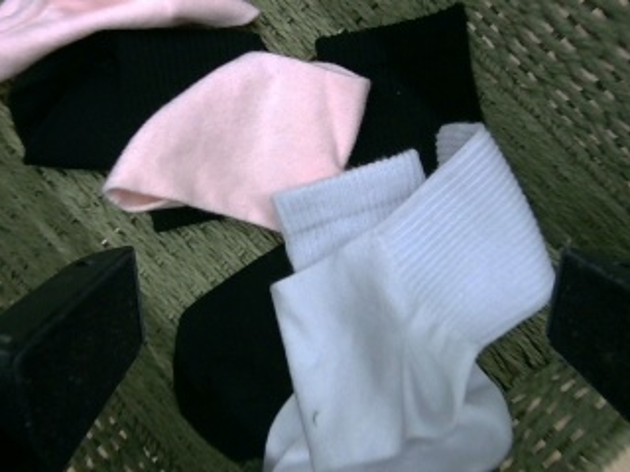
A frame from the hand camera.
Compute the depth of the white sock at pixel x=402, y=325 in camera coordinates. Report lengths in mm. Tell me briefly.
About 178 millimeters from the camera.
